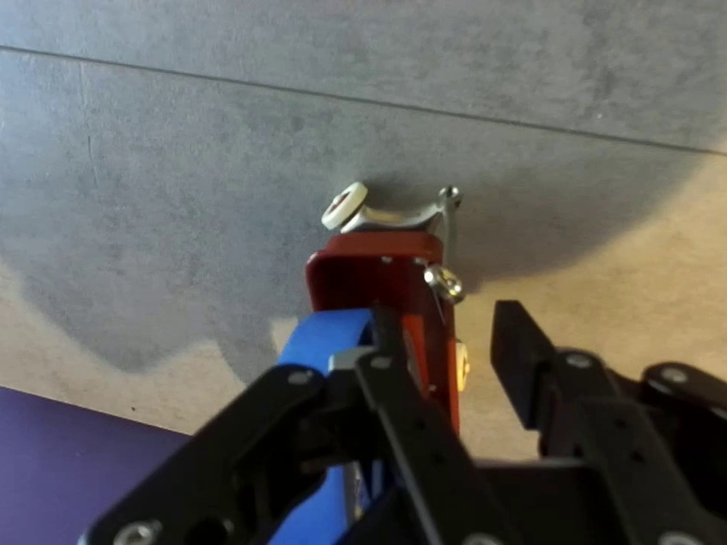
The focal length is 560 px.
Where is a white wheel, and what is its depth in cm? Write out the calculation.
Location: (350, 199)
Edges: (324, 226), (364, 185)
Apparent size = √((364 − 324)² + (226 − 185)²) = 57 px
Physical size ≈ 2.1 cm
Distance from the camera = focal length × physical size ÷ apparent size = 560 × 2.1 ÷ 57 = 20.6 cm
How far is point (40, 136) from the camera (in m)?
0.239
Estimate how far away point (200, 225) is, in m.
0.245
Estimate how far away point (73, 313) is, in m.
0.303
